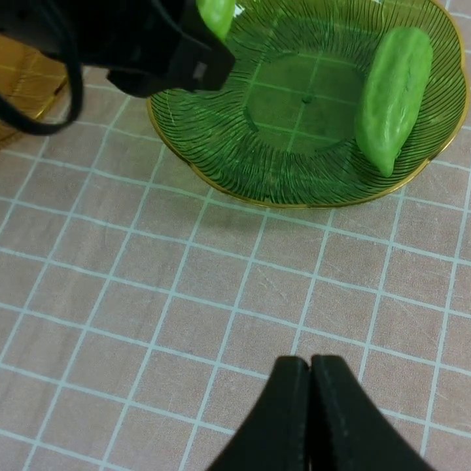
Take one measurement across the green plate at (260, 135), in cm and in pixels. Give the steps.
Physical span ≈ 24.4 cm
Edges: (149, 103), (468, 103)
Span in the image = 468 - 149 = 319 px
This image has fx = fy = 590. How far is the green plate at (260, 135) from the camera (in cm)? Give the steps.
Depth = focal length * physical span / span in the image = 590 * 24.4 / 319 = 45.1 cm
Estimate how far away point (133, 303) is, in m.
0.423
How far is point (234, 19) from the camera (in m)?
0.519
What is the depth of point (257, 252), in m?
0.438
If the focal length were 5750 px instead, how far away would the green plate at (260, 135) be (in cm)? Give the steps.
Depth = focal length * physical span / span in the image = 5750 * 24.4 / 319 = 439.8 cm
